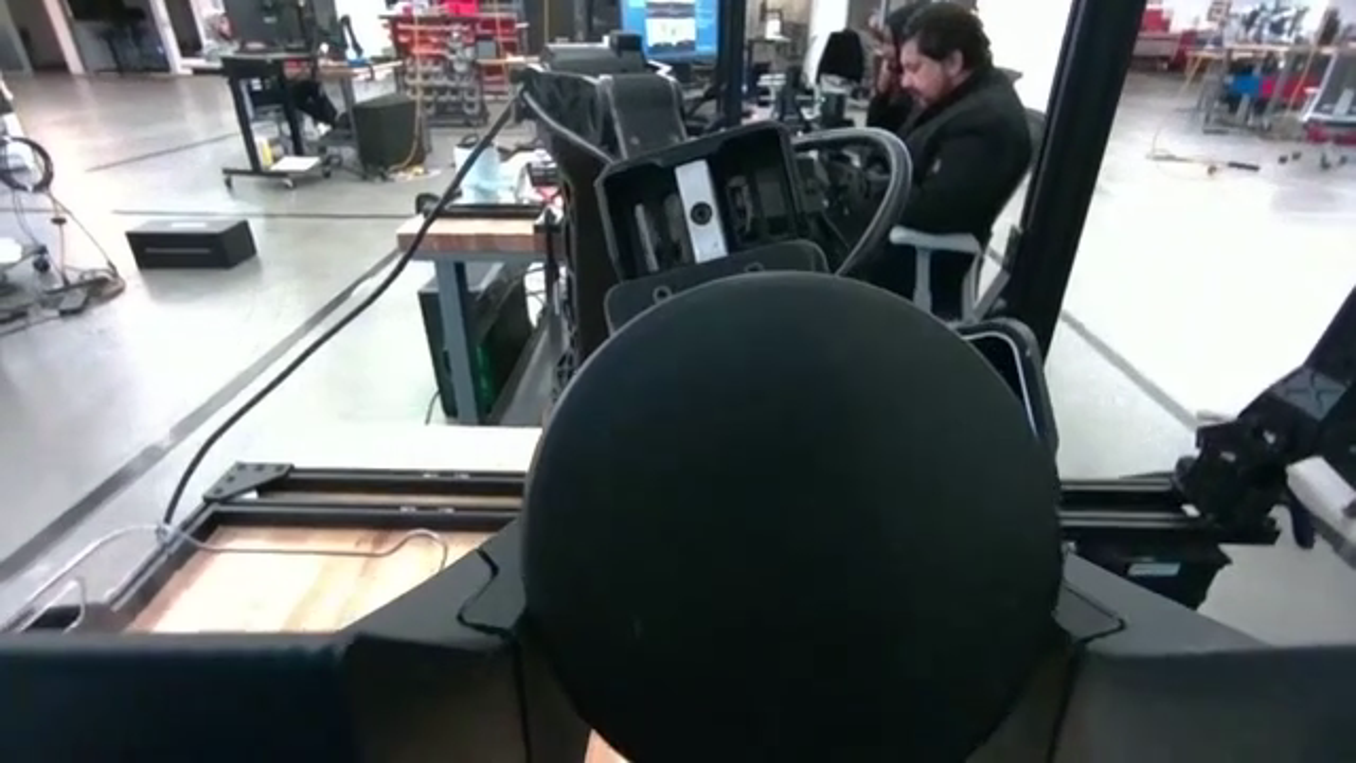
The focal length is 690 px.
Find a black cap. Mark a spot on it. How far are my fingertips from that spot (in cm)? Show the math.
Where the fingertips would meet: at (746, 507), depth ≈ 11.0 cm
Black cap: at (793, 526), depth ≈ 6.3 cm
Ahead = object depth - fingertip depth = 6.3 - 11.0 = -4.7 cm
Right of the fingertips ≈ 0.0 cm
Down from the fingertips ≈ -0.6 cm
Distance = √(ahead² + right² + down²) = √((-4.7)² + 0.0² + (-0.6)²) = 4.7 cm
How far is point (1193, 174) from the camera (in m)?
5.19
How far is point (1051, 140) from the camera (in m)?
0.52
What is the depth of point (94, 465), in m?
2.12
